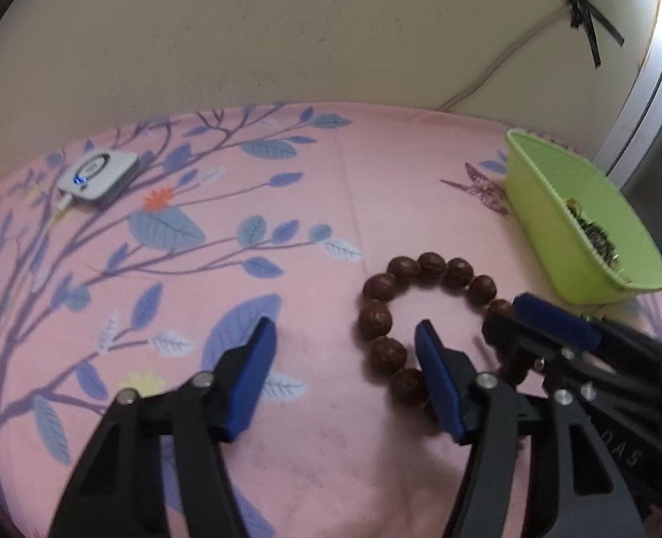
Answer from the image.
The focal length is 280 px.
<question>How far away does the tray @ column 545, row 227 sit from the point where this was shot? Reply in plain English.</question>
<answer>From the viewpoint of this photo, the tray @ column 545, row 227 is 6.0 inches away.</answer>
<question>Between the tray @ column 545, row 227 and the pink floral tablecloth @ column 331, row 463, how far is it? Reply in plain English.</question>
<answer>Measured point to point, the pink floral tablecloth @ column 331, row 463 and the tray @ column 545, row 227 are 7.7 inches apart.</answer>
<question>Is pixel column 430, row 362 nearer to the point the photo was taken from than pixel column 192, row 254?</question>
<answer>Yes.</answer>
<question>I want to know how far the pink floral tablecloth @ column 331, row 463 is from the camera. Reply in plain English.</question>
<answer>The estimated depth of the pink floral tablecloth @ column 331, row 463 from the camera is 3.8 inches.</answer>
